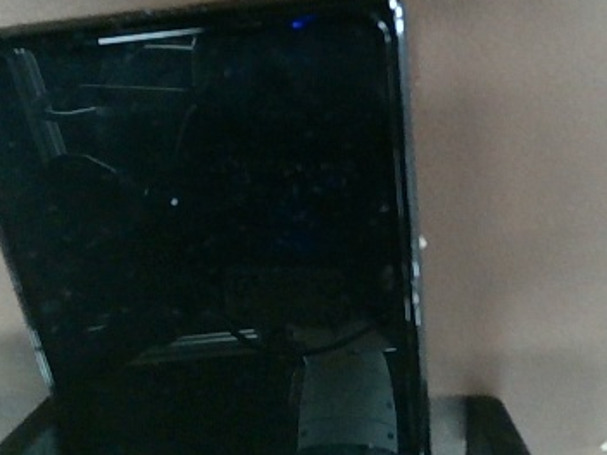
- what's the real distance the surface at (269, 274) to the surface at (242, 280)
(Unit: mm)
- It comes to 5 millimeters.
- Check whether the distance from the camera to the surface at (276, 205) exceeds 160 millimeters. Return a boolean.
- false
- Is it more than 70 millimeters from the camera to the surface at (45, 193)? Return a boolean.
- true
